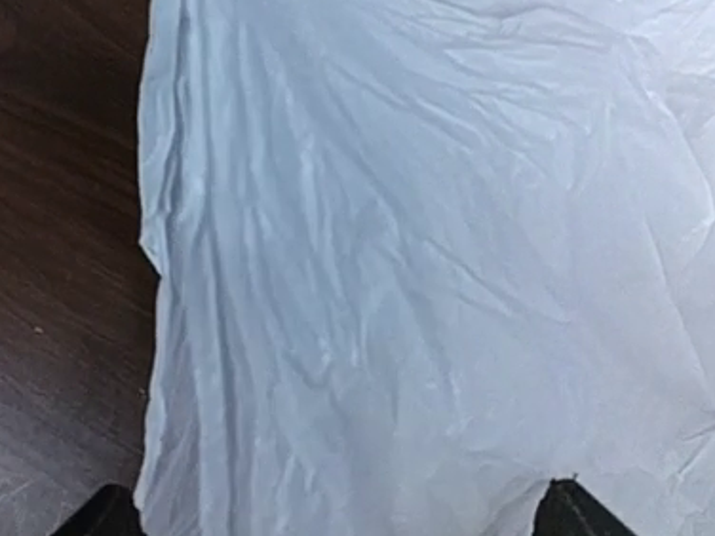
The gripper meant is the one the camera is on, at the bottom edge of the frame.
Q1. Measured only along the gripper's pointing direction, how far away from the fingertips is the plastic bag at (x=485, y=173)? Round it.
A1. Approximately 8 in

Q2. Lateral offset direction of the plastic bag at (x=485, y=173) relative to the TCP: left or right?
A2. Right

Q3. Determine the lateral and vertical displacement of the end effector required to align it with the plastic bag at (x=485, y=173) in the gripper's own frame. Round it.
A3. 3 in right, 1 in down

